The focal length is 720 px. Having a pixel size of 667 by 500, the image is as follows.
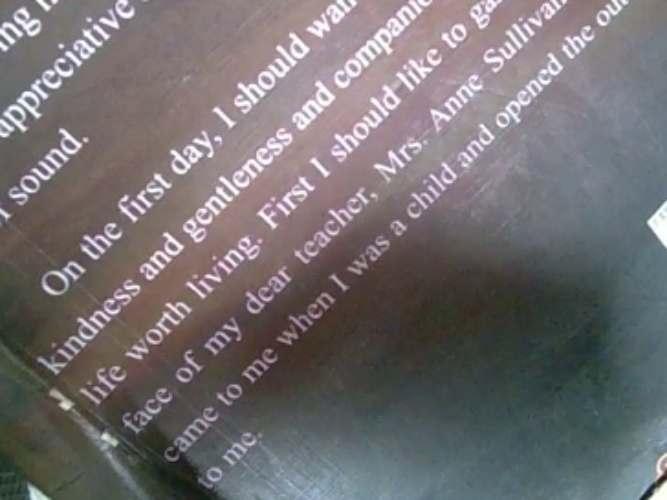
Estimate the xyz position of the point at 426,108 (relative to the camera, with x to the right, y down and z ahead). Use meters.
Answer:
(0.013, -0.020, 0.098)

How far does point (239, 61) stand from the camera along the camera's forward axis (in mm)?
90

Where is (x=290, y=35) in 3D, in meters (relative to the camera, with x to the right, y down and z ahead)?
(-0.006, -0.028, 0.091)

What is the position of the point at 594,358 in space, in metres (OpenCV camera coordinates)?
(0.043, 0.018, 0.116)

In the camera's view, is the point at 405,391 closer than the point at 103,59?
No

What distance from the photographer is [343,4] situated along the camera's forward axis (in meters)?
0.091

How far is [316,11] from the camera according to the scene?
3.57 inches

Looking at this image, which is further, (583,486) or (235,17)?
(583,486)

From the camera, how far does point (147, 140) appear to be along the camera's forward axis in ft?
0.295

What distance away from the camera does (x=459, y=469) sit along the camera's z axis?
116 millimetres

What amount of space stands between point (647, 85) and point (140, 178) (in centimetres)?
7.5

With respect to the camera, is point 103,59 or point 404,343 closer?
point 103,59

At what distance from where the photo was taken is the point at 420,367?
108 mm

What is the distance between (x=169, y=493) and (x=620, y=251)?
0.077 meters

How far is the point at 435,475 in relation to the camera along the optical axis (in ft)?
0.376

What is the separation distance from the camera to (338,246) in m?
0.100

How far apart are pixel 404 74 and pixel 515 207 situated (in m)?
0.027

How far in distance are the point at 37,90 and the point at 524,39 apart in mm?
65

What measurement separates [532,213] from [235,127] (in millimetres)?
46

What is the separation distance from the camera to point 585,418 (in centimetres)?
12.0

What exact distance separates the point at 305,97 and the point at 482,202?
0.100 ft
